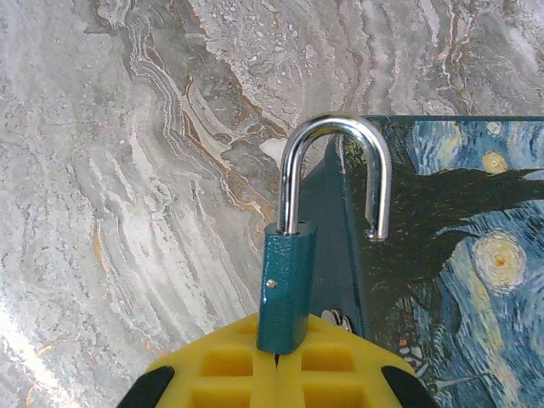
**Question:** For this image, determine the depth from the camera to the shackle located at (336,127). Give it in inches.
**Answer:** 2.5 inches

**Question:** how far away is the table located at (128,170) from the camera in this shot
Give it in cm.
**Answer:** 18.3 centimetres

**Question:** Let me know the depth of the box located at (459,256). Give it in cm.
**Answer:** 12.5 centimetres

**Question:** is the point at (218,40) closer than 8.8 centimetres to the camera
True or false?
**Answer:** false

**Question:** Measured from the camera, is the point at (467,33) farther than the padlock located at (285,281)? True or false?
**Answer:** true

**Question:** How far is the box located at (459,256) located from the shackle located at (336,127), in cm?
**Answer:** 9.2 centimetres

